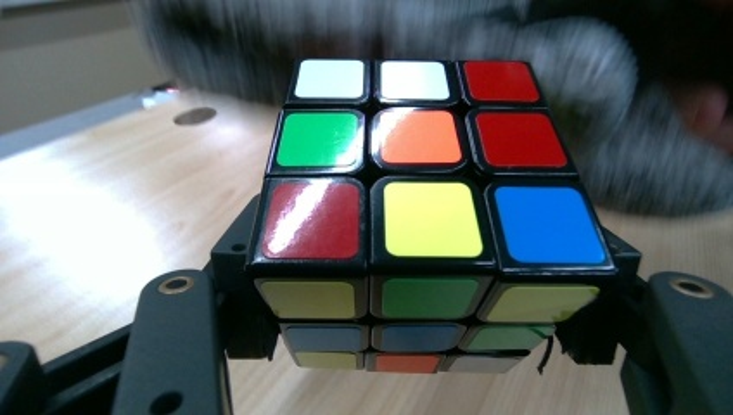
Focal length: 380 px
What's the range from the camera to the scrambled puzzle cube at 427,203? 0.070 metres.
In this picture, how far from the camera is point 493,327? 0.079 metres.
Is point 382,367 at a shallower depth than point 414,312? No.
Find out if point 37,90 is farther than 0.5 metres from the camera Yes.
